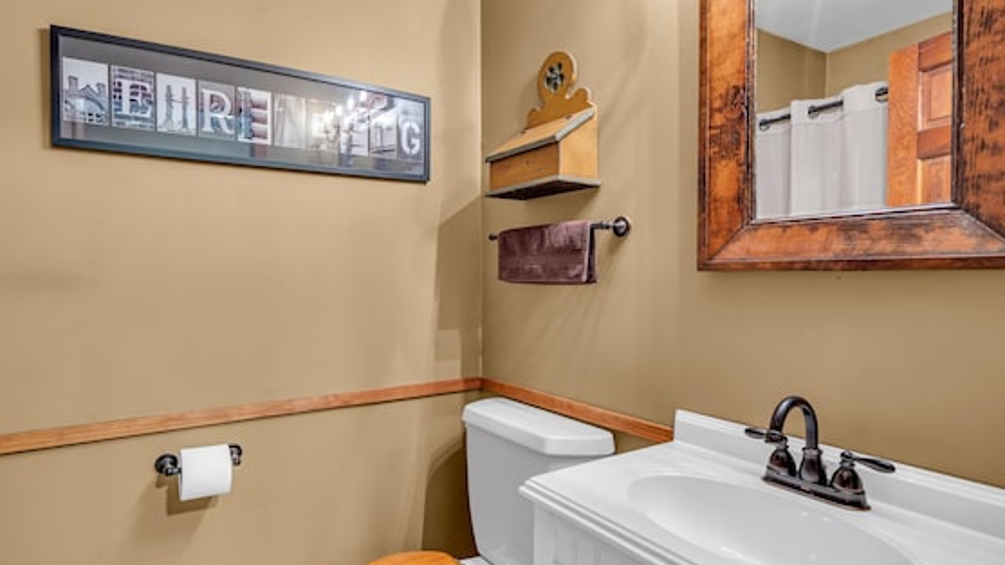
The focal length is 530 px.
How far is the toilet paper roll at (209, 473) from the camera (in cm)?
140.3
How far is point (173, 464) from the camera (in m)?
1.42
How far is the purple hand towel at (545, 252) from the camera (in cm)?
151.2
